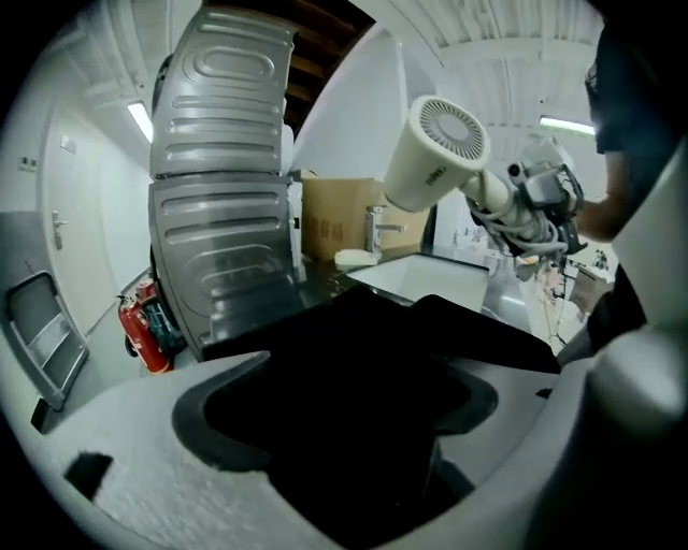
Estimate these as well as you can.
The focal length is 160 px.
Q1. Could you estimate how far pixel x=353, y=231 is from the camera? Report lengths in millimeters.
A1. 657 millimetres

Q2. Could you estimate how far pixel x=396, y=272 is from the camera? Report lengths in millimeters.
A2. 523 millimetres

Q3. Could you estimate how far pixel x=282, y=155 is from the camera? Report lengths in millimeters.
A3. 541 millimetres

